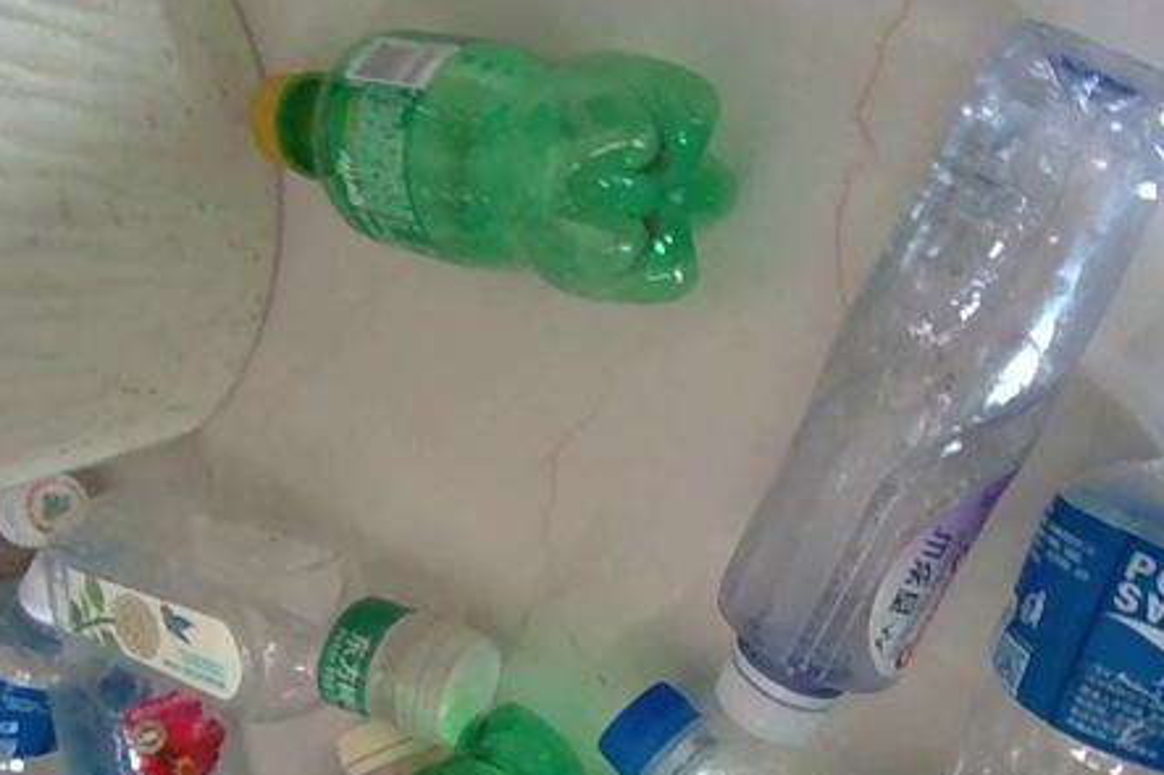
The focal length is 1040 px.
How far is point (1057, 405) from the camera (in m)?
0.269
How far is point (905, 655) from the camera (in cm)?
26.8
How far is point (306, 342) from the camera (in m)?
0.373
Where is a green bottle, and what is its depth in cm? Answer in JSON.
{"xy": [521, 151], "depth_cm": 25.3}
